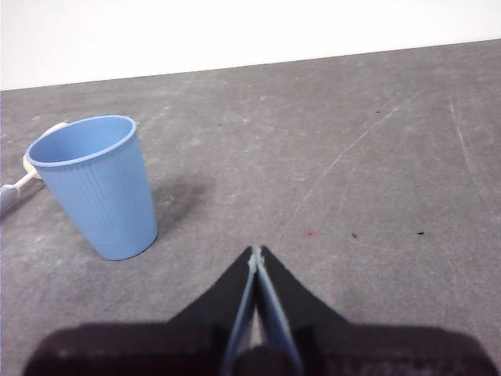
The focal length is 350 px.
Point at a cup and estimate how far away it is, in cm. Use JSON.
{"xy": [89, 162], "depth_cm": 25.0}
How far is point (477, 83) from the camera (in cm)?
51.1
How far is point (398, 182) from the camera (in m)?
0.350
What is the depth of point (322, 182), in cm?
36.8
